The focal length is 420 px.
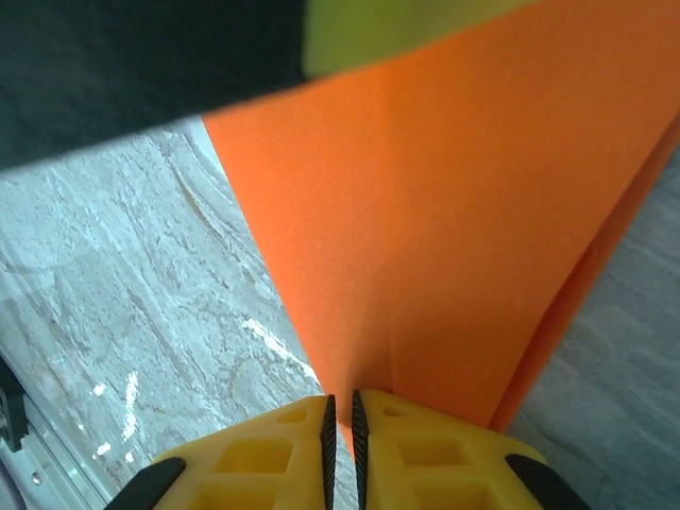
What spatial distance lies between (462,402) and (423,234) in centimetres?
3.2

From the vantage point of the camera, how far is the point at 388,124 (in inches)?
2.67

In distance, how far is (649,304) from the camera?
5.7cm

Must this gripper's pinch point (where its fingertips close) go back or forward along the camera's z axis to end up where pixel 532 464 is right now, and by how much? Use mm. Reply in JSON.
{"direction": "back", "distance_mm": 33}

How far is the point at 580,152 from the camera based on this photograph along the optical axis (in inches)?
2.17

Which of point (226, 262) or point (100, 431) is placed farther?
point (100, 431)

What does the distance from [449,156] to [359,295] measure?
0.033m

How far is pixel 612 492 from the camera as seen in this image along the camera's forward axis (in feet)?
0.218

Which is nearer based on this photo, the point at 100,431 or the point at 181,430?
the point at 181,430

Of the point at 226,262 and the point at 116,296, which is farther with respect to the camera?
the point at 116,296

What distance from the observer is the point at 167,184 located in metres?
0.119

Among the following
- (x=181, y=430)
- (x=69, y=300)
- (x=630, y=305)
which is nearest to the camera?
(x=630, y=305)

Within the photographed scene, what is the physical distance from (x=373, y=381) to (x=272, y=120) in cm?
5.7

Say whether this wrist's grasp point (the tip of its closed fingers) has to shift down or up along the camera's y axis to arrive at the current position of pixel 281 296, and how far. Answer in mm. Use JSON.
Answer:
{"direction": "up", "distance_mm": 25}

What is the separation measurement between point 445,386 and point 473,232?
0.030 m

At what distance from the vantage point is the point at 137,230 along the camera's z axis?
13.6 centimetres

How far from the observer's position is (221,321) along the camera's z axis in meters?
0.120

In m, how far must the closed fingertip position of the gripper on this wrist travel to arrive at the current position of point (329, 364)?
0.011

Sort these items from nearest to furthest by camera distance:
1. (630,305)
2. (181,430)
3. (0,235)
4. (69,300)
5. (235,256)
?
(630,305)
(235,256)
(181,430)
(69,300)
(0,235)

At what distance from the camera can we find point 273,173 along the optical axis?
0.087 m

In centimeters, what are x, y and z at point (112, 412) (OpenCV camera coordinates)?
(-10.7, 7.4, 19.3)

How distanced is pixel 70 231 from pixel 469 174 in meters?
0.168

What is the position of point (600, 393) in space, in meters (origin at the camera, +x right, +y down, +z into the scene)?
(0.040, 0.021, 0.064)

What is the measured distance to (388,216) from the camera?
0.073m

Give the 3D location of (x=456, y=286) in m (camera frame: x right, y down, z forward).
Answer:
(0.020, 0.005, 0.071)

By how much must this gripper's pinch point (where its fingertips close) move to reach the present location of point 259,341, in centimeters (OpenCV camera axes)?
(-2.3, -1.2, 1.8)

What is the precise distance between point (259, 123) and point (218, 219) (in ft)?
0.114
